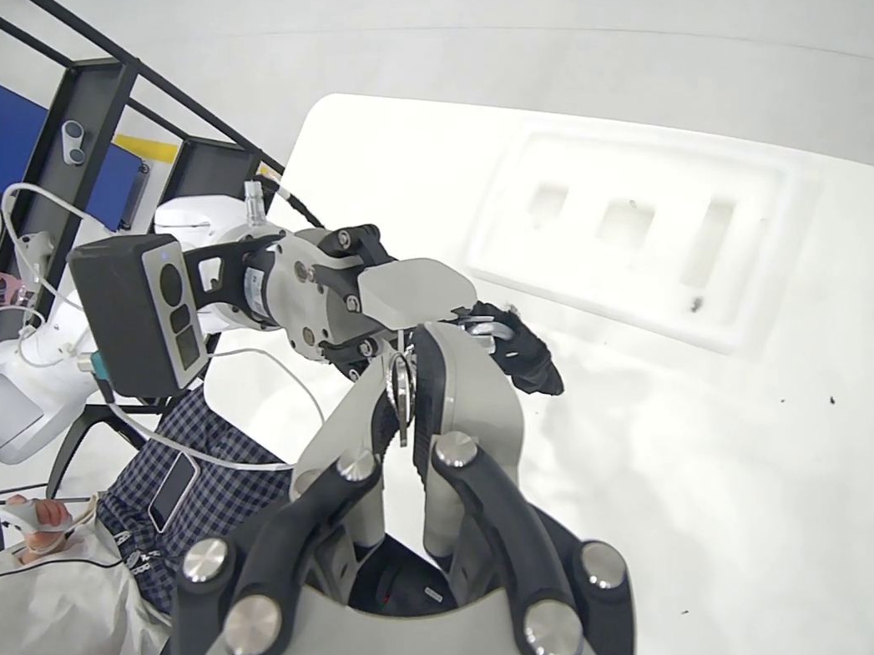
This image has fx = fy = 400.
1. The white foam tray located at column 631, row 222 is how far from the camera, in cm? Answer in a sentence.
The camera is separated from the white foam tray located at column 631, row 222 by 43.4 centimeters.
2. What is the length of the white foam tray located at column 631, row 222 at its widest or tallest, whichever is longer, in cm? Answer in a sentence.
A ruler laid along the white foam tray located at column 631, row 222 would read about 32.4 centimeters.
